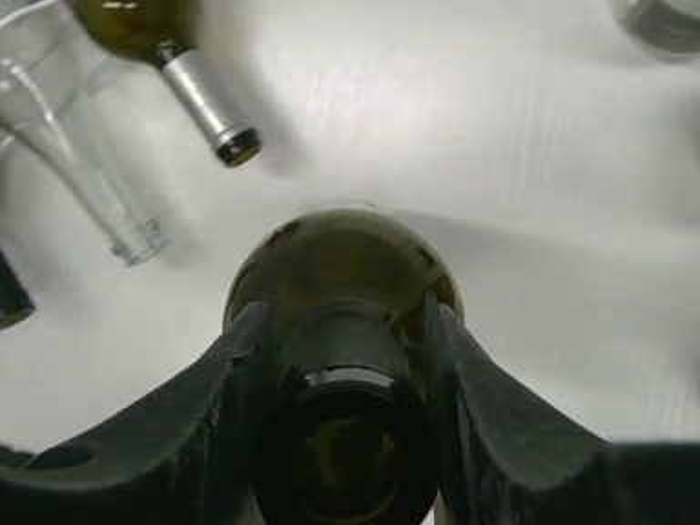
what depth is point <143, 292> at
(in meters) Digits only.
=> 0.495
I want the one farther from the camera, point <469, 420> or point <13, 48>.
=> point <13, 48>
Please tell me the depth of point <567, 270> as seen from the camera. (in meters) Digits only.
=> 0.420
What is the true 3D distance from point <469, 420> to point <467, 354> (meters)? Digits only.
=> 0.033
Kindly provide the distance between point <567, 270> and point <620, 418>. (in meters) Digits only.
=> 0.093
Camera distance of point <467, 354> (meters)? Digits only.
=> 0.121
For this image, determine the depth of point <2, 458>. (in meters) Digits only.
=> 0.537
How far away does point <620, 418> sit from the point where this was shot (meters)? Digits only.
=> 0.423
